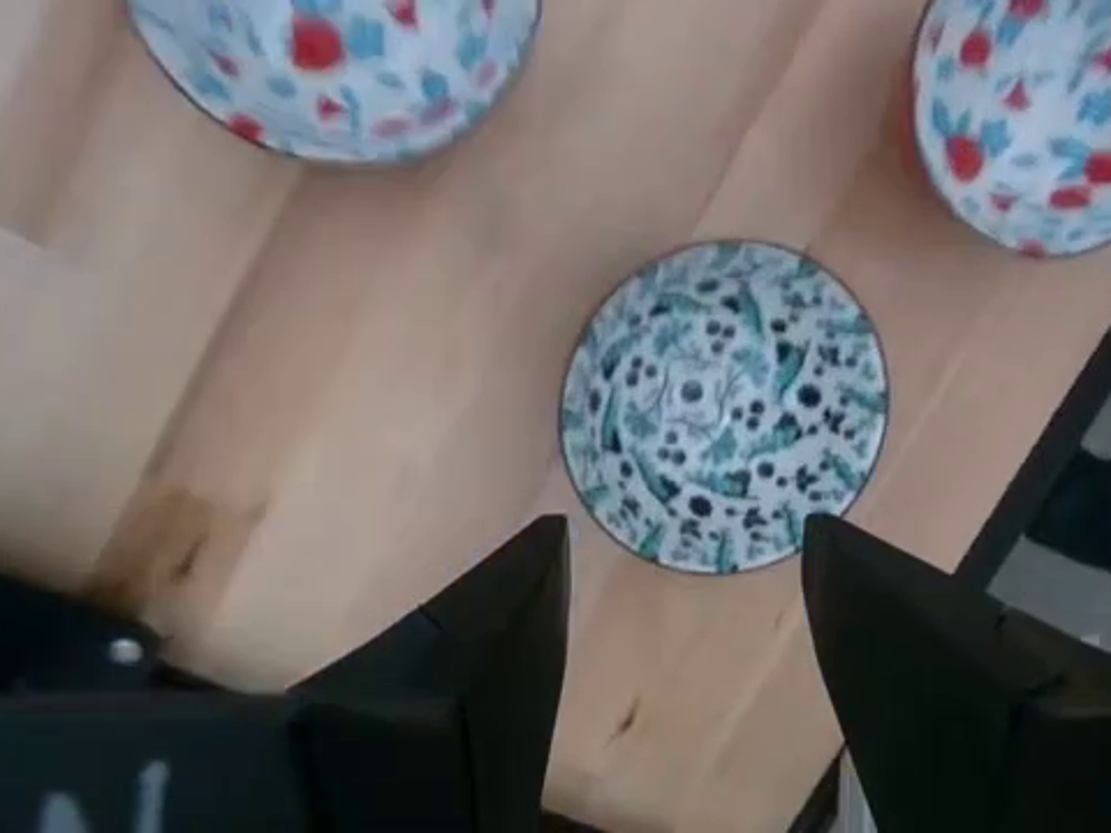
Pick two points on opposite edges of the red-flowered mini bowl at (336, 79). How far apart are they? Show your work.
Real size ≈ 9.7 cm
Opposite edges: (174, 82), (510, 82)
Size in pixels = 510 - 174 = 336 px
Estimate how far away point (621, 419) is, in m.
0.299
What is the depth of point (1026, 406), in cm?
35.0
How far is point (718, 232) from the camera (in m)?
0.307
